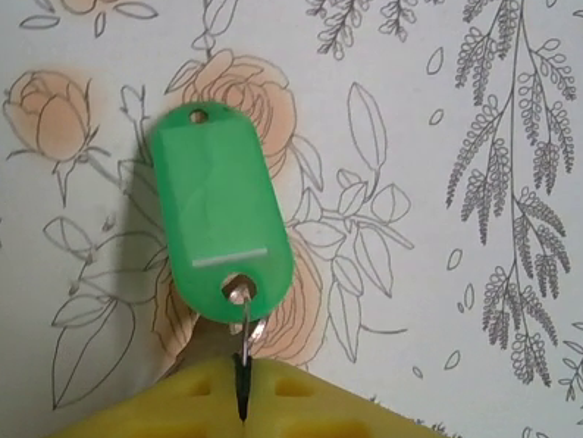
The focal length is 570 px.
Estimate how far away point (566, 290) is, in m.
0.146
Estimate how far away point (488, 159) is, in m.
0.140
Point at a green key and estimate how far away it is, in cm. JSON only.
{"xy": [225, 232], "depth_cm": 10.5}
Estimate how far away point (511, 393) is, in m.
0.143
